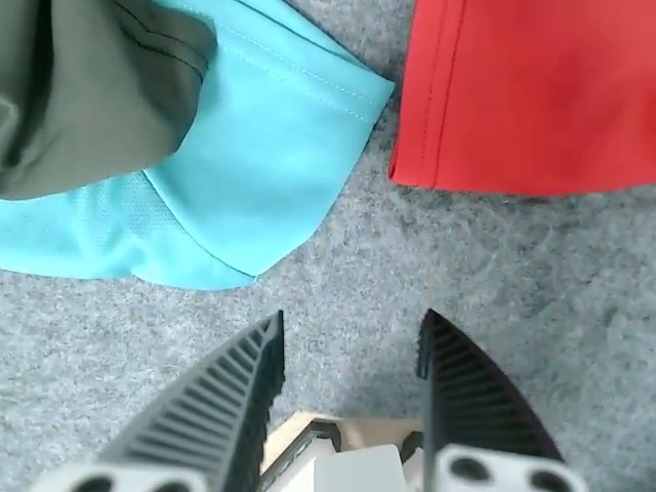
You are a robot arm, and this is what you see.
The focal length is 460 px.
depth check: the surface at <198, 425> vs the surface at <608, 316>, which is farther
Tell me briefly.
Looks like the surface at <608, 316>.
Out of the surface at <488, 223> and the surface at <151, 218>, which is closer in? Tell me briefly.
The surface at <151, 218>, by the look of it.
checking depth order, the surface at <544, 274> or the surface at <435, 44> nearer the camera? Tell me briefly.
Looks like the surface at <435, 44>.
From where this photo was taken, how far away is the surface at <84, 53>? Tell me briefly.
That's 142 millimetres.
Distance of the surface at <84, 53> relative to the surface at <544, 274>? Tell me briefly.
Just about 203 millimetres.
